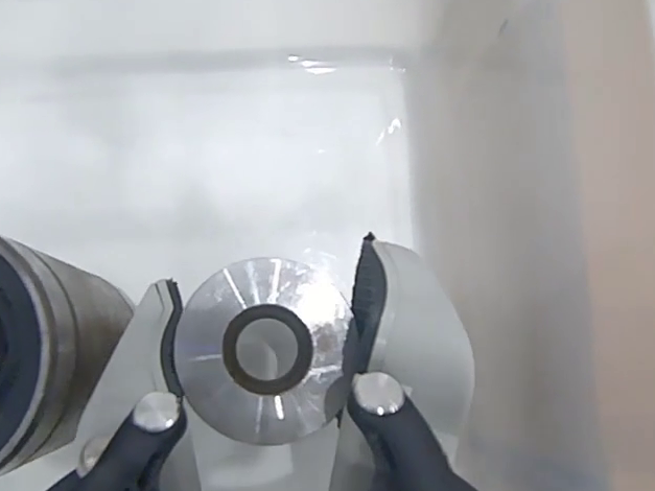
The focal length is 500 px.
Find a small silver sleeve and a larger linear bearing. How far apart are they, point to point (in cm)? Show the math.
Small silver sleeve: pixel (308, 322), depth ≈ 10.8 cm
Larger linear bearing: pixel (50, 335), depth ≈ 8.7 cm
Difference across the image ≈ 4.6 cm
Depth difference = 10.8 - 8.7 = 2.1 cm
Distance = √(difference across the image² + depth difference²) = √(4.6² + 2.1²) = 5.1 cm
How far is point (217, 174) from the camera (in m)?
0.165
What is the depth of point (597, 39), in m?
0.084
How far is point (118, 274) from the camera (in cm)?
16.1
